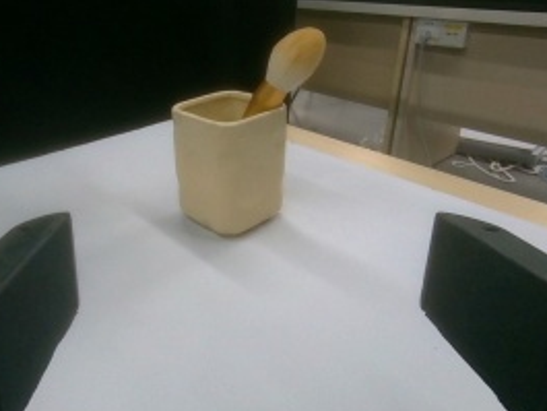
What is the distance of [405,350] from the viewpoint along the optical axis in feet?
1.001

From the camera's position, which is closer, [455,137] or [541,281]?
[541,281]

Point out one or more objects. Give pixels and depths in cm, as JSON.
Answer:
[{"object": "cup", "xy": [232, 160], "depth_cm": 36.6}]

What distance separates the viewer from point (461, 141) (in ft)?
7.688

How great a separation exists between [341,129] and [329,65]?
0.726 m

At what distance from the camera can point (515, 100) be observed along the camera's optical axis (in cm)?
156.0

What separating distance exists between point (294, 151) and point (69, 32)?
1.591 ft

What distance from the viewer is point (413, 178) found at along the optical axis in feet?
1.887

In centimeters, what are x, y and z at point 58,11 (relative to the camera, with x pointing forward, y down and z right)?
(73.0, -33.7, -37.0)

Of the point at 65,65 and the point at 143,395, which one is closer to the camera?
the point at 143,395

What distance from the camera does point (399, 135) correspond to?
185.2 centimetres

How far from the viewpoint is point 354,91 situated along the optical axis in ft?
6.304

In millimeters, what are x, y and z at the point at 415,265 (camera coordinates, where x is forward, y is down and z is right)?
(388, 49, 114)

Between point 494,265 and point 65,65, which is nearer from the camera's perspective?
point 494,265

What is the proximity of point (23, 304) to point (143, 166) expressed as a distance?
483mm

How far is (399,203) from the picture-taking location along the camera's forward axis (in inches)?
18.83

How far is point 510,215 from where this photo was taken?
46.9 cm

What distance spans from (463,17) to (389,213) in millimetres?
1308
